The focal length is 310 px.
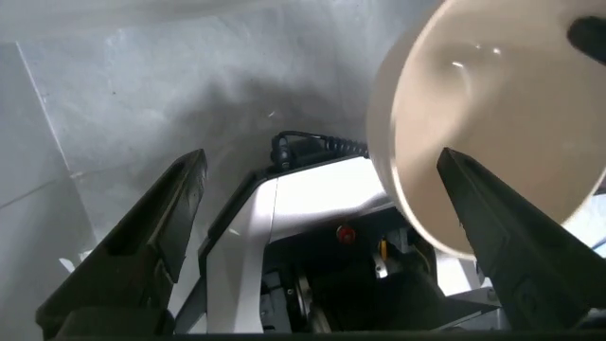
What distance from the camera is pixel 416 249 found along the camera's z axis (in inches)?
21.16

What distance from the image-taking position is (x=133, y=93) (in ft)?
1.83

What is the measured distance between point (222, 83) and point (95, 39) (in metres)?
0.22

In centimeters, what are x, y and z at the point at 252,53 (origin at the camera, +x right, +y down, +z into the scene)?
(-9.7, -23.2, 59.5)

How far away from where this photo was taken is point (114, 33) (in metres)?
0.52

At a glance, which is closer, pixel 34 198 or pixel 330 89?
pixel 34 198

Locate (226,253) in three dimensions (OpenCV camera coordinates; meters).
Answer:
(-0.113, 0.117, 0.460)

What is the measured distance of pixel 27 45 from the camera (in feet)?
1.63

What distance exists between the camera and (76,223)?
0.58 meters

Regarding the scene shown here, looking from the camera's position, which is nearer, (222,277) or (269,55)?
(222,277)

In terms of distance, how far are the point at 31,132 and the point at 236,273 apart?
1.322 ft

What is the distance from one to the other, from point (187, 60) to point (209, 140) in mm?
155

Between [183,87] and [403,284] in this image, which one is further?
[183,87]

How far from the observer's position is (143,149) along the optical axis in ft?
1.95

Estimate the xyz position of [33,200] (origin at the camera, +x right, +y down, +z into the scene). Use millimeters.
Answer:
(-423, 41, 483)

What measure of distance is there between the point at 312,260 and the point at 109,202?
16.46 inches

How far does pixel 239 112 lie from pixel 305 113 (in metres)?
0.14

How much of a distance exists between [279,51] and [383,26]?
0.23m

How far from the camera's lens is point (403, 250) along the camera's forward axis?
532 mm

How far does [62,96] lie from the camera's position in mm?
530

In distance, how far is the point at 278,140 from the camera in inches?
18.00
